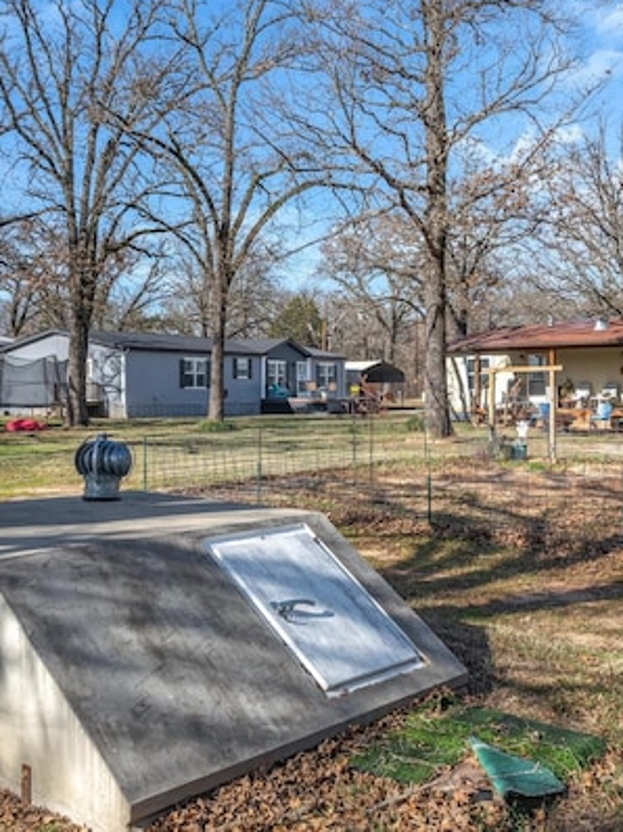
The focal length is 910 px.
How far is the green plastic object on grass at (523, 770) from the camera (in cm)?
363.4
